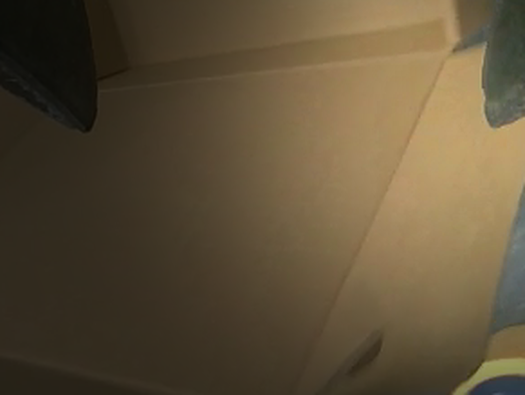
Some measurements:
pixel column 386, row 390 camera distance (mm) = 188
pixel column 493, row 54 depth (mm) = 139
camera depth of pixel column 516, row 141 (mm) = 232
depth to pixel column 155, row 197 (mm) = 317
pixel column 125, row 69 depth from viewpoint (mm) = 502
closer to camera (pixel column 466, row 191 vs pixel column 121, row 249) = pixel column 466, row 191
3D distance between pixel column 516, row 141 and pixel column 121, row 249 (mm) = 162
